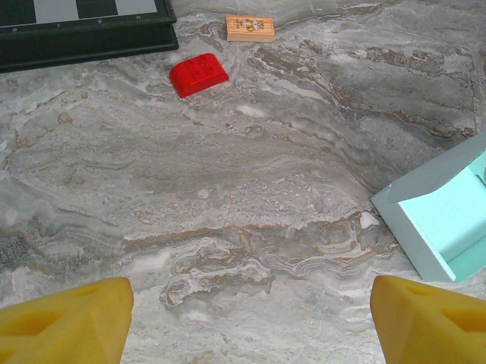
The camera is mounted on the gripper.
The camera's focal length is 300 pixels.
[request] State whether the glossy red plastic block at (194, 75) appears to the right or left of the fingertips in the image.
[reply] Left.
[request] If someone slid the paper box at (433, 208) over to the glossy red plastic block at (194, 75), would it travel up or down in the frame?
[reply] Up.
[request] quick one: does the paper box at (433, 208) move right or left to get to the glossy red plastic block at (194, 75)?
[reply] Left.
[request] Assess: does a 10 centimetres forward motion of the gripper leave the fingertips short of the paper box at (433, 208)? (yes/no)
[reply] Yes.
